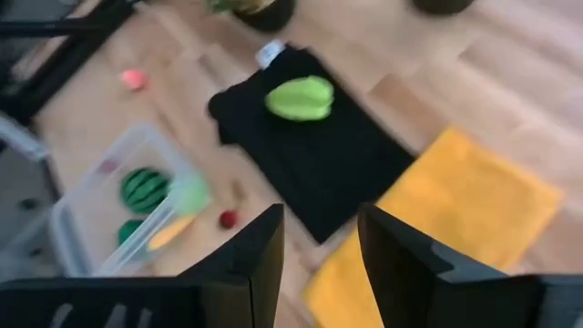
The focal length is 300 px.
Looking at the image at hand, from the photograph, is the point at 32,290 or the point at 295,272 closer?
the point at 32,290

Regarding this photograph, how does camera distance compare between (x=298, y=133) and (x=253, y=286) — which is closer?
(x=253, y=286)

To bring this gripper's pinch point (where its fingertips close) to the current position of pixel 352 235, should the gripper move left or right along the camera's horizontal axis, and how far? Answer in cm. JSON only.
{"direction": "right", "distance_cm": 4.6}

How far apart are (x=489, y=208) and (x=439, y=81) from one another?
0.144 m

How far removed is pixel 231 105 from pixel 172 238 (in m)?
0.185

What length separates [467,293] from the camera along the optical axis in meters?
0.048

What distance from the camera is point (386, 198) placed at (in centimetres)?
29.8

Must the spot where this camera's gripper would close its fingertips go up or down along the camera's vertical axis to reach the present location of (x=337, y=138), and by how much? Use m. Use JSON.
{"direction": "up", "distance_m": 0.047}

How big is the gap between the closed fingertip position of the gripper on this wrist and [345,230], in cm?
21.6

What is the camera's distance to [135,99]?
0.488 m

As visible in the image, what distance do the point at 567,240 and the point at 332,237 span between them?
8.06 inches

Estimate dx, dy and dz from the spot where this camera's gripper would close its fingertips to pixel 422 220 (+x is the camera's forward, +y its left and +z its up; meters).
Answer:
(0.175, -0.110, -0.035)

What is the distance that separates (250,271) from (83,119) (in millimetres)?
602

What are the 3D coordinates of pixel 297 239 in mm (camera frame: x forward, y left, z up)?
(330, 0, -83)

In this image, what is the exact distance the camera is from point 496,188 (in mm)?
272

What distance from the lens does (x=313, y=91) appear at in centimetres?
33.3

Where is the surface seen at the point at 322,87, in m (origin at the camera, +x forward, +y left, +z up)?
(0.336, -0.029, 0.087)

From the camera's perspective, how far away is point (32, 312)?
0.119 feet

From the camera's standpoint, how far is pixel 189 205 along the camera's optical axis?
1.156 feet

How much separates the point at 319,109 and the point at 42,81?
58.5 cm

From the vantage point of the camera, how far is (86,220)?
1.305ft

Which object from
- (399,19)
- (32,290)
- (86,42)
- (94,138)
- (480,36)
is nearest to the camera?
(32,290)

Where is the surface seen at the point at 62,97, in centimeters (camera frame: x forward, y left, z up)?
(56.5, 45.4, 13.0)

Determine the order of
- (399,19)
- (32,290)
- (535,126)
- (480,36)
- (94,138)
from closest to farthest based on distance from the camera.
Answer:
(32,290), (535,126), (480,36), (399,19), (94,138)

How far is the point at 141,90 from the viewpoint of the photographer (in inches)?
19.23

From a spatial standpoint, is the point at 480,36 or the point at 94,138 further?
the point at 94,138

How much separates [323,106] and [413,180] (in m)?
0.125
